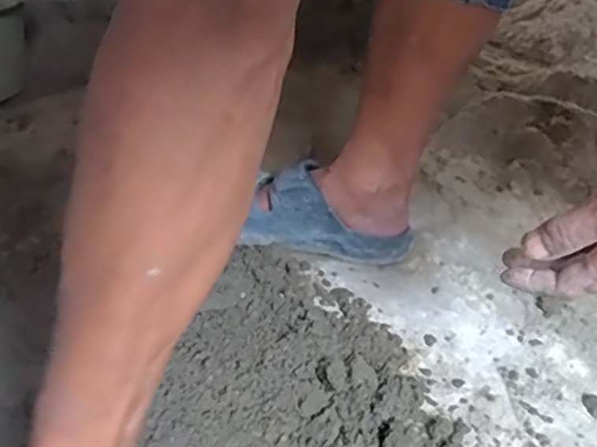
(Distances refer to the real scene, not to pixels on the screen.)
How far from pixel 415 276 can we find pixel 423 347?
0.10m

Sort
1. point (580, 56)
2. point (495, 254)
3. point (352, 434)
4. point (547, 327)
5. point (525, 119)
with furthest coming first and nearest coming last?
1. point (580, 56)
2. point (525, 119)
3. point (495, 254)
4. point (547, 327)
5. point (352, 434)

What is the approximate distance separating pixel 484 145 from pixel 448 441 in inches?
19.29

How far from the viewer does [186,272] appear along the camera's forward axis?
11.08 inches

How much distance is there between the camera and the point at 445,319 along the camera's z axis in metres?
0.67

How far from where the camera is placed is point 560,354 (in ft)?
2.10

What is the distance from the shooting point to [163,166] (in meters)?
0.26

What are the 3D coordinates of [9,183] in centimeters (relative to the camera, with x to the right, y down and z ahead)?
(-36.7, -5.0, 76.2)

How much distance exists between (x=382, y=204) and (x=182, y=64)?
1.479ft

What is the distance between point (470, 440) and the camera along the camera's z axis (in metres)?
0.55

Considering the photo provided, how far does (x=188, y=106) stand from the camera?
0.26m

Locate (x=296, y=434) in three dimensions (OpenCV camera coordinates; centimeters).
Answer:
(-0.3, 17.9, 51.6)

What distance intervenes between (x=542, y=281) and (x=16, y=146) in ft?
2.29

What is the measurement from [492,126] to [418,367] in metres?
0.44

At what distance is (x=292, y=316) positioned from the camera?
602 millimetres

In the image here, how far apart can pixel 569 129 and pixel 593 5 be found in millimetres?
308

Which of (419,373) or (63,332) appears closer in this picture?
(63,332)

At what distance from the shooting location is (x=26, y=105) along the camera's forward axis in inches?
35.69

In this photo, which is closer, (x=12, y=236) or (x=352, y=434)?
(x=352, y=434)

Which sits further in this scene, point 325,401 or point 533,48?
point 533,48

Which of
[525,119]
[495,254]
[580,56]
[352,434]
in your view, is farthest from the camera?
[580,56]

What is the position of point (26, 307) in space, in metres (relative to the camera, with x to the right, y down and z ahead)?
(-0.256, 0.080, 0.564)

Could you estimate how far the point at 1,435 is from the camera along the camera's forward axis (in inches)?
18.53
